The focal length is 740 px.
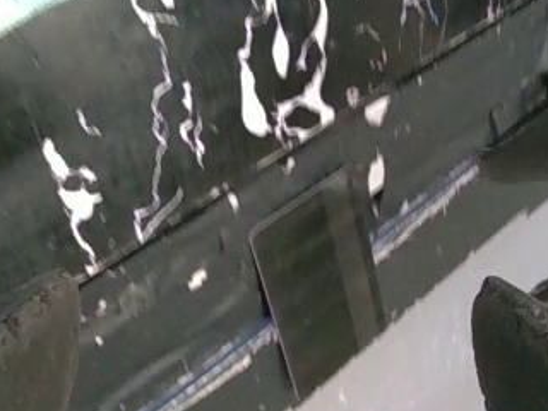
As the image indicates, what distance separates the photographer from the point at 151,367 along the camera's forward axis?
0.25 meters

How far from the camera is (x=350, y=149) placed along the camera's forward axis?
281mm

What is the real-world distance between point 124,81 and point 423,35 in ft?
0.43

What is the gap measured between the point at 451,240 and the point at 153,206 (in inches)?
7.23

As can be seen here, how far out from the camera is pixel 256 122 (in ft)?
0.78

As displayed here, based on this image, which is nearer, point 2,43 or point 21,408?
point 21,408

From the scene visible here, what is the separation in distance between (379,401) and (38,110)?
252 millimetres

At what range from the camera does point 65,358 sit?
139 millimetres

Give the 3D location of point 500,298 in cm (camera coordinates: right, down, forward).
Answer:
(3.9, 1.6, 12.8)

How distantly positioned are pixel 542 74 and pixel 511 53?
0.04 m

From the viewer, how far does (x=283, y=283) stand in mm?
281

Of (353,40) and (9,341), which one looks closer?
(9,341)

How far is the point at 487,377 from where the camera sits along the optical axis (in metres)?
0.14

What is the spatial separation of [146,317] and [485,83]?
0.607 feet

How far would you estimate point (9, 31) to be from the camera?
17.2cm

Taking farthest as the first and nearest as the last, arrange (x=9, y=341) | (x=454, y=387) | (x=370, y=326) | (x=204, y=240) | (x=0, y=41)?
(x=454, y=387) > (x=370, y=326) > (x=204, y=240) > (x=0, y=41) > (x=9, y=341)

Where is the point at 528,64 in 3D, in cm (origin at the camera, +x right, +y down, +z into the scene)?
(12.1, -6.7, 34.8)

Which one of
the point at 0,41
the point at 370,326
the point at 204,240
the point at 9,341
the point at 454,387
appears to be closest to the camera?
the point at 9,341

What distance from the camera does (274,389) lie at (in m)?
0.30

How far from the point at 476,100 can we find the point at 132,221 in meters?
0.18

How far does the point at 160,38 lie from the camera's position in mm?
201

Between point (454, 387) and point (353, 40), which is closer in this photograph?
point (353, 40)

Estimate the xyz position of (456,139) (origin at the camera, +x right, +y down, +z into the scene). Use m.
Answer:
(0.082, -0.030, 0.331)
